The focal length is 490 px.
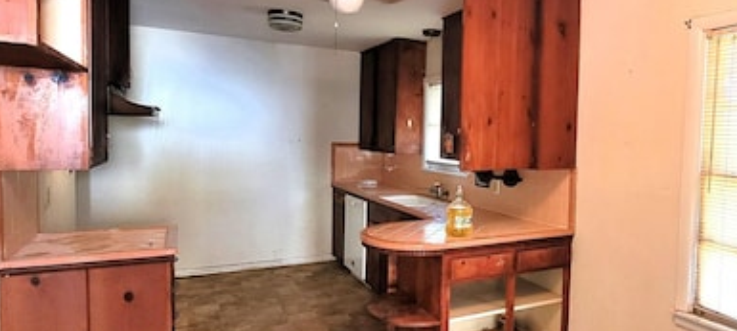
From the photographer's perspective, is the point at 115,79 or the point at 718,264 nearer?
the point at 718,264

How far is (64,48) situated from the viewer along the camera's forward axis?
84.4 inches

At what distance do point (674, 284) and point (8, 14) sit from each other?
99.9 inches

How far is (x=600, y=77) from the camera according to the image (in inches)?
96.9

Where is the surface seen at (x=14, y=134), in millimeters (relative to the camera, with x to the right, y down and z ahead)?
(-1324, -115, 2176)

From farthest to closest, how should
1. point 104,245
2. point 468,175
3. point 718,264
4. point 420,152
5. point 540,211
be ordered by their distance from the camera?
point 420,152
point 468,175
point 540,211
point 104,245
point 718,264

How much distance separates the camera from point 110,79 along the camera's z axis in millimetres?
2859

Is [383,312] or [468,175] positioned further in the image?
[468,175]

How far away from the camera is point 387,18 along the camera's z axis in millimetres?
3643

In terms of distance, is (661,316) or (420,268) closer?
(661,316)

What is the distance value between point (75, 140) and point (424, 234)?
1.59 meters

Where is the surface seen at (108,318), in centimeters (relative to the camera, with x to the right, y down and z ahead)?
(-105, 64, 227)

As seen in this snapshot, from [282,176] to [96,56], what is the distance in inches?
114

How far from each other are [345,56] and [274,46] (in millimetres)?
711

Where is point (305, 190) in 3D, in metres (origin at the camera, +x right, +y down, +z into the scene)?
(-0.60, 0.26, 5.26)

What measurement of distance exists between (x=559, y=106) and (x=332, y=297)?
2521mm

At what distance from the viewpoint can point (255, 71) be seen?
498 cm

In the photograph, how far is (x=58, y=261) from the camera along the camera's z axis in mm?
2201

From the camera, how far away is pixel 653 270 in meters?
2.13

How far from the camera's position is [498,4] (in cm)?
239

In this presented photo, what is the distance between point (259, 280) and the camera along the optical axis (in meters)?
4.72

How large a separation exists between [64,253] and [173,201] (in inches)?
102

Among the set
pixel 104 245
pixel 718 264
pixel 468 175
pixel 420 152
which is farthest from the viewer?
pixel 420 152
